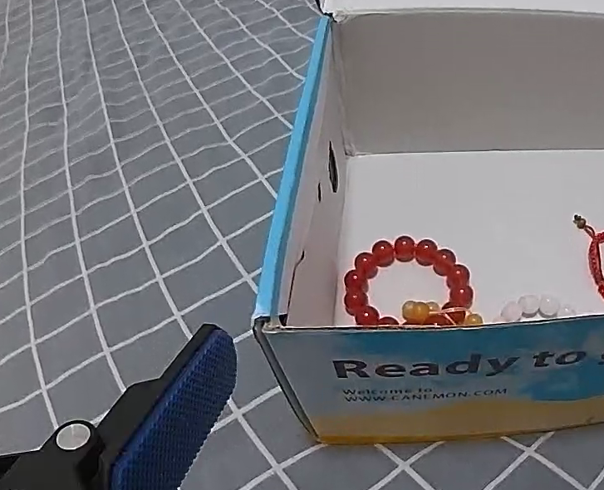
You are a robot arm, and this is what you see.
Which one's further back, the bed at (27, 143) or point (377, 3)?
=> The bed at (27, 143).
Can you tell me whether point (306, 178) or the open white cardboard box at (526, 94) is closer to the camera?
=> Point (306, 178).
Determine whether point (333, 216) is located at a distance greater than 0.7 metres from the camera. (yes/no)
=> No.
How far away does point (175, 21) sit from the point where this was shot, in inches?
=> About 25.5 inches.
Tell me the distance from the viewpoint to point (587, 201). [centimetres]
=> About 31.6 centimetres.
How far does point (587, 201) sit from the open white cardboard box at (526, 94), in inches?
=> About 3.5 inches.
